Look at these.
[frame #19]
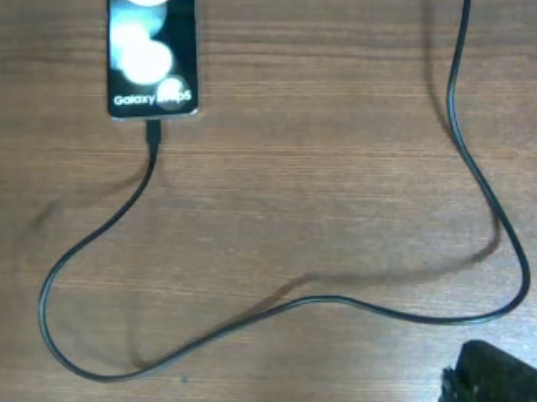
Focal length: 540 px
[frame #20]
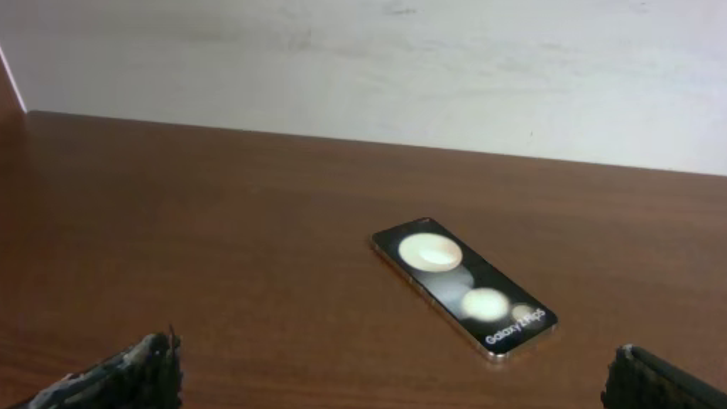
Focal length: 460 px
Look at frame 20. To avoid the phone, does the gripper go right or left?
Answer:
left
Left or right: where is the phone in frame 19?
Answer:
left
